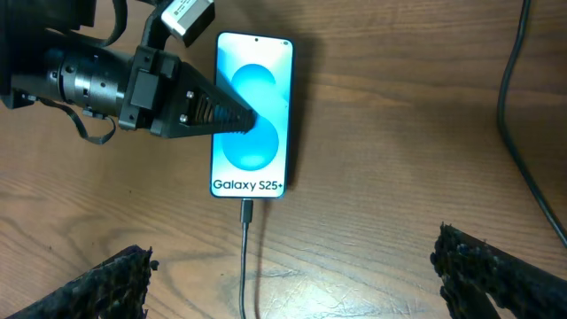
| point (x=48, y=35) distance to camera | 0.223 m. |
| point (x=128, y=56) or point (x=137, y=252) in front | Point (x=137, y=252). |
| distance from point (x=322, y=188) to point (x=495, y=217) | 0.150 m. |
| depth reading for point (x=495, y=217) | 0.235 m. |
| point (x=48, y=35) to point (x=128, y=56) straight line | 0.057 m. |
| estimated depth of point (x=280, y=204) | 0.312 m. |
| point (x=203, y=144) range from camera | 0.369 m. |
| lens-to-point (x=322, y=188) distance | 0.297 m. |
